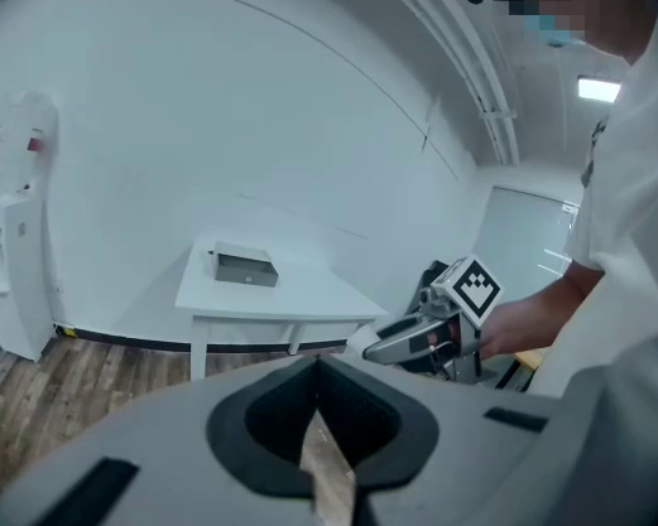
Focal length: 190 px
How far does the point at (260, 380) lie from the point of view of this shot in millimeters? Just the number.
74

Which is closer to where the photo was taken from, the point at (294, 409) or the point at (375, 263)?
point at (294, 409)

Along the viewing direction, how far away is the point at (196, 167) in millimeters? Just the number.
684

